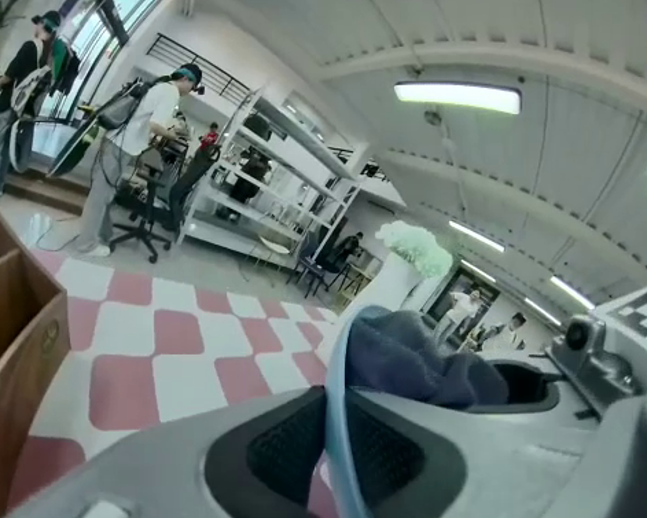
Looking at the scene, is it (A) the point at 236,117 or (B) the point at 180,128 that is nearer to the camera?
(A) the point at 236,117

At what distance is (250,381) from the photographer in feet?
0.772

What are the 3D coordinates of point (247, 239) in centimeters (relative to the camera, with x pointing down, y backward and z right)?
(-28.4, -286.5, -106.5)

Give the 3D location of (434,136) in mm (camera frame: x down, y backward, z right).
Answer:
(-1742, -2511, 1515)

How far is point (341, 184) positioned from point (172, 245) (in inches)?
105.84

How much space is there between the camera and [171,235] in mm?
2066

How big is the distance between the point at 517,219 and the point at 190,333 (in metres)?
4.039

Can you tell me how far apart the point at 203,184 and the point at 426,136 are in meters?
2.938

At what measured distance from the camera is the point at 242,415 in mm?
65

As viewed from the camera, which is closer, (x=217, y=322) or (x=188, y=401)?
(x=188, y=401)

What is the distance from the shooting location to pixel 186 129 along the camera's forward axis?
389.7 cm

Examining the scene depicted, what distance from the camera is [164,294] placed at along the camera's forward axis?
0.281 metres

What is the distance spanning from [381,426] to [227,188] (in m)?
3.399

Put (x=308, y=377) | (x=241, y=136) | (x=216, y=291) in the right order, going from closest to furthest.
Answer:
1. (x=308, y=377)
2. (x=216, y=291)
3. (x=241, y=136)

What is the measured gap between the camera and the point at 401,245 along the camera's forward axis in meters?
0.321

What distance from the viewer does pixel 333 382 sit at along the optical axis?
0.094 m

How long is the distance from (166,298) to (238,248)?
8.360 feet

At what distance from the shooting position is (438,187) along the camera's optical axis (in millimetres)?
3474

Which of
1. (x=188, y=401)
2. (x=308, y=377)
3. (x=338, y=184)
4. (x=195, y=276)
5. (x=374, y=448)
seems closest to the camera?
(x=374, y=448)

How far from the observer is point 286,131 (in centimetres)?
259.8

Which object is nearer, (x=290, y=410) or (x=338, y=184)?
(x=290, y=410)

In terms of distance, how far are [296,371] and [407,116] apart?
3258 mm

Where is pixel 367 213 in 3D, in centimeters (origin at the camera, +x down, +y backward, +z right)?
(-113.7, -507.0, 107.8)
